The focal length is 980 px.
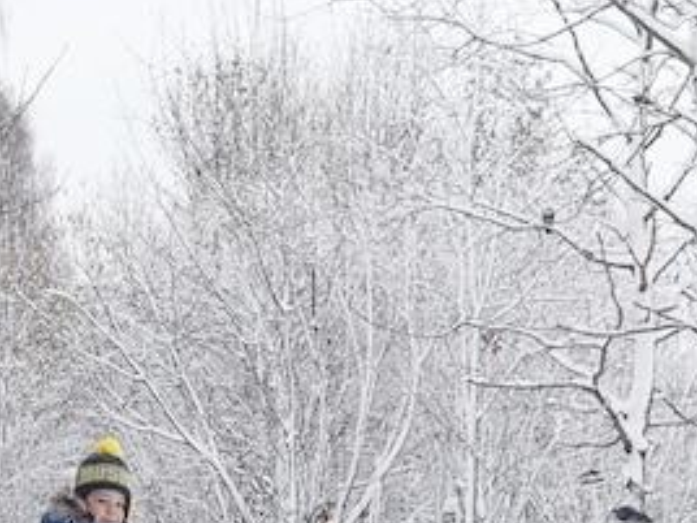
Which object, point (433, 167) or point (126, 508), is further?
point (433, 167)

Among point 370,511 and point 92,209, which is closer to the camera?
point 370,511

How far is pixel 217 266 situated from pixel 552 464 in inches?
234

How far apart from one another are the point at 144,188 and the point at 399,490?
616 centimetres

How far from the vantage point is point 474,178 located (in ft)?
36.5

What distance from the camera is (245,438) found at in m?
11.4

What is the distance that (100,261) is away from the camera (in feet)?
41.6

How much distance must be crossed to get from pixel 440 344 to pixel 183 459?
4.38 meters

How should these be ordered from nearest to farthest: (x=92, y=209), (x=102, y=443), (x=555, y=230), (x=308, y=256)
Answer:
(x=102, y=443) < (x=555, y=230) < (x=308, y=256) < (x=92, y=209)

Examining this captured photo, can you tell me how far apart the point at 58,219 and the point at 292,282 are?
9030 millimetres

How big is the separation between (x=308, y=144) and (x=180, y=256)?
1.97 metres

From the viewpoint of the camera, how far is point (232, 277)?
11.2 meters

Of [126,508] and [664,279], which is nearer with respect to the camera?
[126,508]

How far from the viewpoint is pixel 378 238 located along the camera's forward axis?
11272mm

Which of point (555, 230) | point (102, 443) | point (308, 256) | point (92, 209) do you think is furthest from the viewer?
point (92, 209)

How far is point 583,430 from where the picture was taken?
14455mm

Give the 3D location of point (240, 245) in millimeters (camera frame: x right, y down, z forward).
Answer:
(-1225, -180, 11165)

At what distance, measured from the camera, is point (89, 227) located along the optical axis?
13.3 meters

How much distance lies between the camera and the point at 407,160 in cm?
1183

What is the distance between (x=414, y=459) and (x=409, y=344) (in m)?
3.02

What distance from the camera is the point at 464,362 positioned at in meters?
12.1

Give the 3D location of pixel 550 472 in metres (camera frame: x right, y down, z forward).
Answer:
(2.85, 3.05, 14.60)

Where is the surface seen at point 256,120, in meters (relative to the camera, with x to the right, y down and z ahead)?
(-1.10, -1.63, 11.69)
